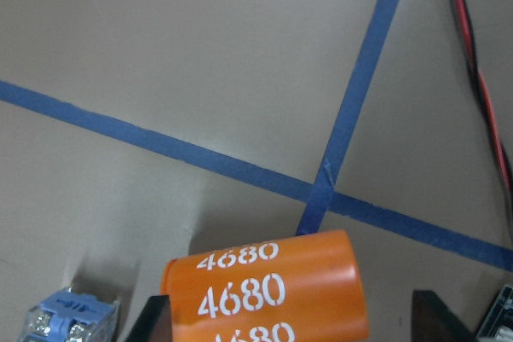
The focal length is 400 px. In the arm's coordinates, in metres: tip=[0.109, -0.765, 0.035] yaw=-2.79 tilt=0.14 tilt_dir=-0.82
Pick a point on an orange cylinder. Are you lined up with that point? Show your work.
Orange cylinder: at (268, 299)
Where the gripper would land: (287, 302)
Offset right in the image ~ -0.008 m
Offset up in the image ~ 0.004 m
Image right, in the arm's axes = (cos(yaw), sin(yaw)) = (cos(-2.79), sin(-2.79)) = (-0.939, -0.344)
Image up, in the arm's axes = (-sin(yaw), cos(yaw)) = (0.344, -0.939)
Move = offset right * image right + offset up * image up = -0.008 * (-0.939, -0.344) + 0.004 * (0.344, -0.939) = (0.009, -0.001) m
Target = tip + move = (0.109, -0.765) + (0.009, -0.001) = (0.118, -0.766) m
Length of the move = sqrt(0.009**2 + (-0.001)**2) = 0.009 m
Lined up (within 0.02 m)? 0.009 < 0.02, so yes
